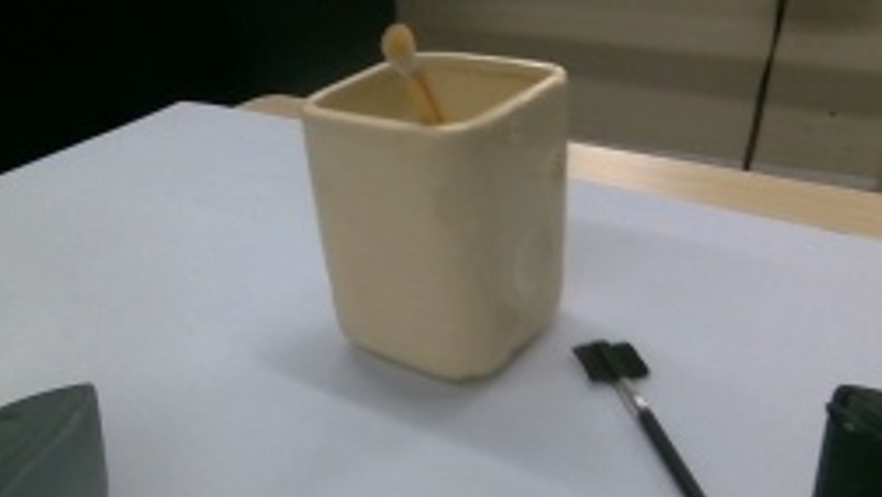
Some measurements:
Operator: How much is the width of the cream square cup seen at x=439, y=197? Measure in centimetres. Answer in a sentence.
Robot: Measured across, the cream square cup seen at x=439, y=197 comes to 9.8 centimetres.
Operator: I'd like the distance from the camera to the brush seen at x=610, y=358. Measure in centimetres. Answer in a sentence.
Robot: Looking through the camera, the brush seen at x=610, y=358 is about 31.3 centimetres away.
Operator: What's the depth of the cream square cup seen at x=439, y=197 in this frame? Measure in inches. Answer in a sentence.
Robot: Seen from the camera, the cream square cup seen at x=439, y=197 lies at a depth of 10.3 inches.
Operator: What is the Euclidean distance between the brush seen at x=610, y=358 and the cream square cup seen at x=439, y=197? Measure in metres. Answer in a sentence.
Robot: The brush seen at x=610, y=358 and the cream square cup seen at x=439, y=197 are 0.105 metres apart.
